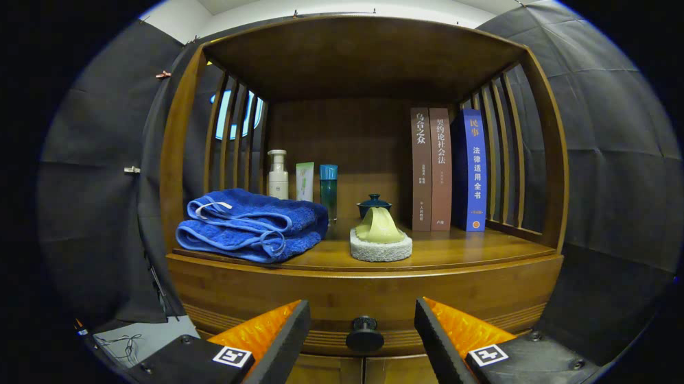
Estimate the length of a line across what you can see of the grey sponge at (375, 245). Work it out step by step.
Actual size ≈ 6.9 cm
Edge pixels: (350, 244), (411, 248)
Size in pixels = √((411 − 350)² + (248 − 244)²) = 61 px
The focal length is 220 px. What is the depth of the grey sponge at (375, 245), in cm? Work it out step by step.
Depth = focal length × actual size ÷ size in pixels = 220 × 6.9 ÷ 61 = 24.9 cm
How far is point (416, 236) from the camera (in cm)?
36.2
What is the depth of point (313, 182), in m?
0.470
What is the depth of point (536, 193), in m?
0.685
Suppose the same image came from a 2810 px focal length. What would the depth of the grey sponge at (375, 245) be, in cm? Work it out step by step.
Depth = focal length × actual size ÷ size in pixels = 2810 × 6.9 ÷ 61 = 317.9 cm
